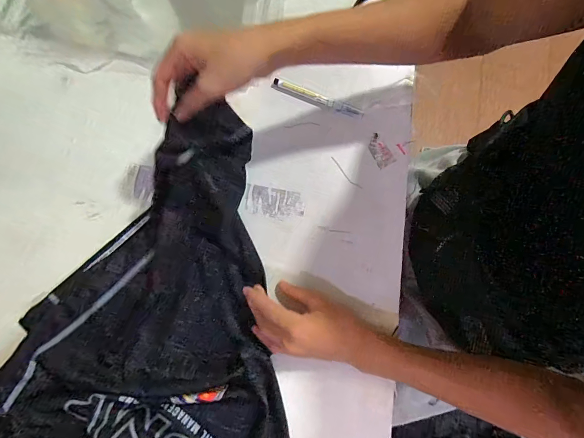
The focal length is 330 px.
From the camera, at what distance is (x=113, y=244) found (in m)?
0.480

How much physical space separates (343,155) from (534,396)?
0.352 meters

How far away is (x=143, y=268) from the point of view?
0.451 m

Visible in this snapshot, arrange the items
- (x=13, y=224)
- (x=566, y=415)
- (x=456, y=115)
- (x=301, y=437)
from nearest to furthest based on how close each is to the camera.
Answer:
(x=566, y=415), (x=301, y=437), (x=13, y=224), (x=456, y=115)

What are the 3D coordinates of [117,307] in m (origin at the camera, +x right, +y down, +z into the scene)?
(-0.219, 0.113, 0.453)

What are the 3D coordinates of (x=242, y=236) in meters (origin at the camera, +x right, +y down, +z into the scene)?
(-0.061, 0.023, 0.439)

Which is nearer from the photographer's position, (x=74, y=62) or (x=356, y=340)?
(x=356, y=340)

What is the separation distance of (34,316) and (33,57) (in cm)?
37.6

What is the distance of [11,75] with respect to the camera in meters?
0.542

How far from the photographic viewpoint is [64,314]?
1.513ft

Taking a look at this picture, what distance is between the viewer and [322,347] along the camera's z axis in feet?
1.223

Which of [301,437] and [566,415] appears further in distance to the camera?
[301,437]

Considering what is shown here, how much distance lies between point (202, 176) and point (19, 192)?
0.952 feet

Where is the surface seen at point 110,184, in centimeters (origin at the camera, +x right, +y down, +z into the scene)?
(-24.9, -4.9, 49.8)

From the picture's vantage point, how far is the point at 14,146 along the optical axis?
0.521m

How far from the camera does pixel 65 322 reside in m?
0.458

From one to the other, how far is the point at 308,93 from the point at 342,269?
25.3 centimetres

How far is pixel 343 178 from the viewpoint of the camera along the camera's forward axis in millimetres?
454

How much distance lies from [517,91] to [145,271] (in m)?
1.701

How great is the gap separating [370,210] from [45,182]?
45.1 cm

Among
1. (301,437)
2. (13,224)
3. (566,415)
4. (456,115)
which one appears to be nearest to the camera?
(566,415)

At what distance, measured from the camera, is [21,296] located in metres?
0.479

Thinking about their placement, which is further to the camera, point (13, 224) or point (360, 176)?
point (13, 224)
